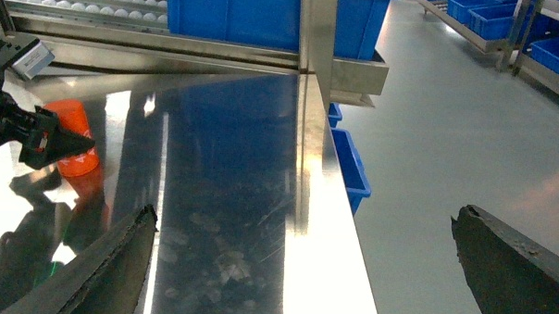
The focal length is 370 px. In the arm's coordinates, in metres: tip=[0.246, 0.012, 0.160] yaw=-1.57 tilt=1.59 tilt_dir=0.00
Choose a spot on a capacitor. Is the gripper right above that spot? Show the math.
Capacitor: at (79, 125)
Going straight down, the gripper lands: below the picture
Offset right in the picture ≈ -0.233 m
Offset up in the picture ≈ 0.294 m
Picture right, in the arm's axes = (cos(yaw), sin(yaw)) = (cos(-1.57), sin(-1.57)) = (0.001, -1.000)
Picture up, in the arm's axes = (-sin(yaw), cos(yaw)) = (1.000, 0.001)
Move = offset right × picture right + offset up × picture up = -0.233 × (0.001, -1.000) + 0.294 × (1.000, 0.001) = (0.294, 0.233) m
Goal = tip + move = (0.246, 0.012) + (0.294, 0.233) = (0.540, 0.245) m
Distance to move = √(0.294² + 0.233²) = 0.375 m
Lined up (within 0.02 m)? 0.375 ≥ 0.02, so no
